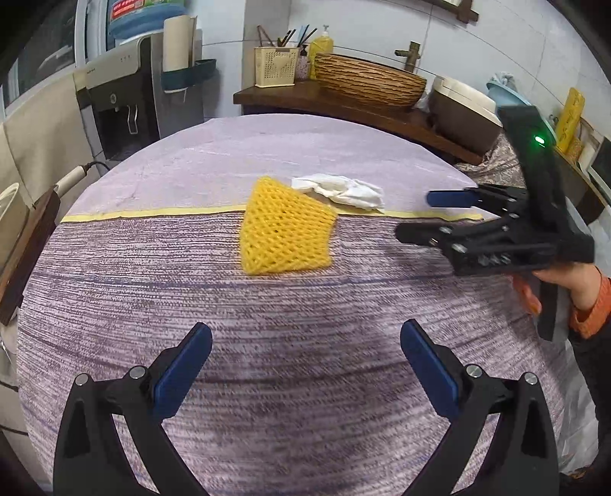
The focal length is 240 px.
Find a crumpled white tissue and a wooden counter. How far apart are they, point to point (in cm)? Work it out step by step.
Crumpled white tissue: at (344, 190), depth ≈ 23.3 cm
Wooden counter: at (344, 107), depth ≈ 53.7 cm
Difference in the image plane ≈ 34.1 cm
Depth difference = 53.7 − 23.3 = 30.4 cm
Distance = √(difference in the image plane² + depth difference²) = √(34.1² + 30.4²) = 45.7 cm
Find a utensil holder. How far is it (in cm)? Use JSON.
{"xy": [276, 66], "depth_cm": 57.9}
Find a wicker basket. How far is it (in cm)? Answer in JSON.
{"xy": [367, 82], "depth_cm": 49.5}
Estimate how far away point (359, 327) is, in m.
0.170
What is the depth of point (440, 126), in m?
0.513
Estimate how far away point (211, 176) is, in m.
0.260
